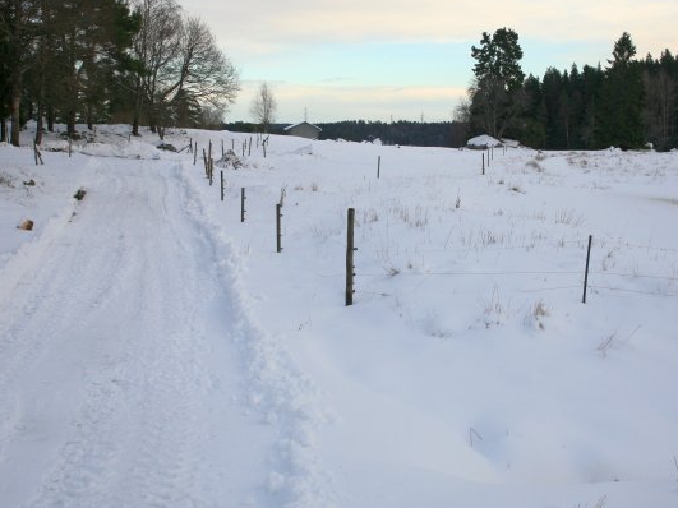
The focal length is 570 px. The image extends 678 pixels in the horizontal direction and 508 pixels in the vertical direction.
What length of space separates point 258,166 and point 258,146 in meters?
16.0

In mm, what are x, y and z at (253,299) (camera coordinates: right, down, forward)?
(-1311, 687, 9019)

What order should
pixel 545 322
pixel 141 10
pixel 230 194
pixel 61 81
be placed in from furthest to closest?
pixel 141 10
pixel 61 81
pixel 230 194
pixel 545 322

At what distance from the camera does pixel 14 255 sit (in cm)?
1006

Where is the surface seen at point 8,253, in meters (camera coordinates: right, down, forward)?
(-5.63, -0.04, 10.20)

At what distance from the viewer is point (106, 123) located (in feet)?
183

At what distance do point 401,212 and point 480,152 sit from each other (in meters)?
37.7

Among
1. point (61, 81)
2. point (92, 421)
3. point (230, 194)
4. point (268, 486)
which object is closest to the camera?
point (268, 486)

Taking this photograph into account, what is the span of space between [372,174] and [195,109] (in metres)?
25.5

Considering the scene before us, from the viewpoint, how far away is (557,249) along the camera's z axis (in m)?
10.2

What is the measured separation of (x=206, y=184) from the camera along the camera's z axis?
24475mm

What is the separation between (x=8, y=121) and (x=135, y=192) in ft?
108

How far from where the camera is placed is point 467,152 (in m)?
48.8

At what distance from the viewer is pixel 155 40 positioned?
48.1 m

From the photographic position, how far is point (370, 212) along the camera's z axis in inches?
575

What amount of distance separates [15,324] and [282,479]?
5048mm

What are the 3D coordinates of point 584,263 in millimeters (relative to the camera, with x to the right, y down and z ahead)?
(4096, 154, 9193)

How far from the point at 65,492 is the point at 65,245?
9.12 m

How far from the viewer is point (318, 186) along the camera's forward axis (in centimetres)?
2417

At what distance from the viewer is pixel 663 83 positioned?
69062 mm

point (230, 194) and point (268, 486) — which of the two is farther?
point (230, 194)

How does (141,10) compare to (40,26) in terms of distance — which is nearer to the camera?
(40,26)
